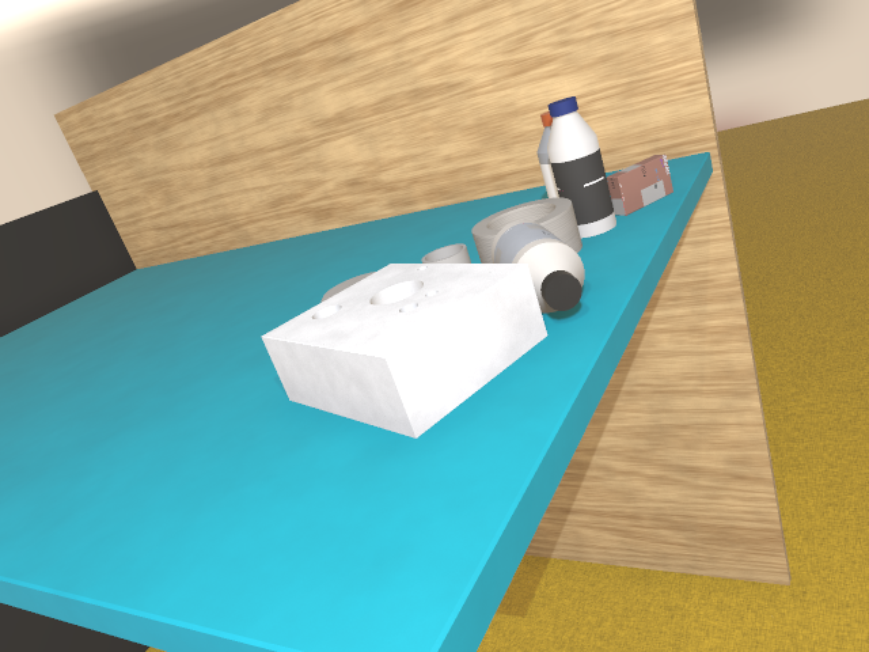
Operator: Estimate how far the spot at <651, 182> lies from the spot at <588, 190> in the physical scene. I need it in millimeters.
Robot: 102
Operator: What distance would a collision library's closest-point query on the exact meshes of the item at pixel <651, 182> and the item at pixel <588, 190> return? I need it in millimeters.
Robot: 14
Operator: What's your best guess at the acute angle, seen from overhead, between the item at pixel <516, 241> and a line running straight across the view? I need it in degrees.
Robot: 84
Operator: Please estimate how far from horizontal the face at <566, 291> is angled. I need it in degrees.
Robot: 90
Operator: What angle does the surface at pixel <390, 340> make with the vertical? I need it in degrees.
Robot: 90
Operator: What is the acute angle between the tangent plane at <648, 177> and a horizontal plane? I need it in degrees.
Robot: 90
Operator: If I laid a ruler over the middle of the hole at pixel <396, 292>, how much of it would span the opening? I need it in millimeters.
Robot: 47
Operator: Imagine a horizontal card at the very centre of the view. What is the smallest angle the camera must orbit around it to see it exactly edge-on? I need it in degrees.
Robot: 20
